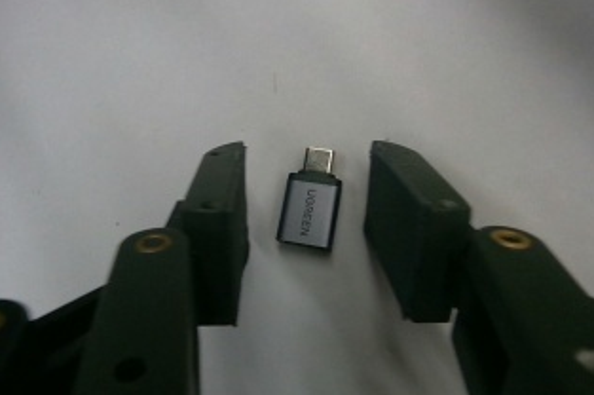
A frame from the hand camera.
Q1. What is the real-world size of the small grey USB adapter at (310, 204) at its longest?
A1. about 0.027 metres

Q2. How far is the small grey USB adapter at (310, 204) from me, looking through this camera?
A2. about 0.105 metres

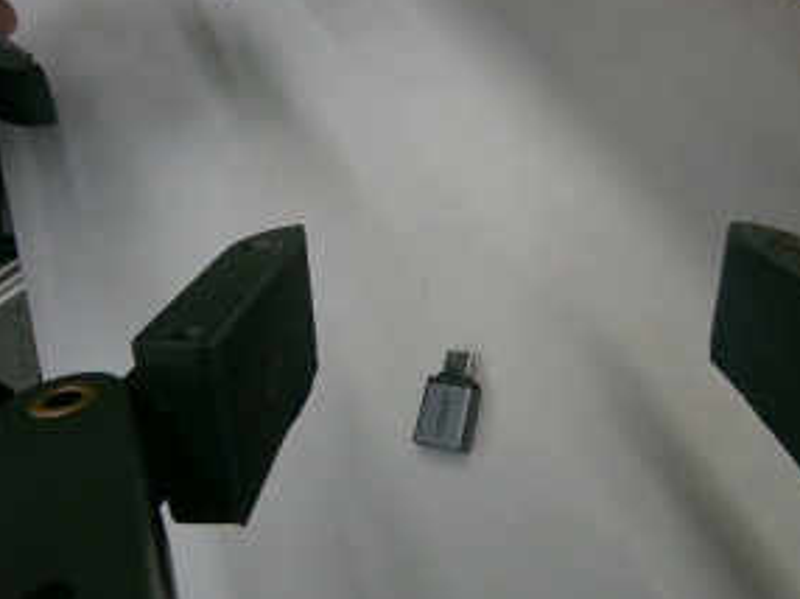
Q3. How far is the small grey USB adapter at (446, 424) from me, looking through this camera?
A3. about 0.157 metres

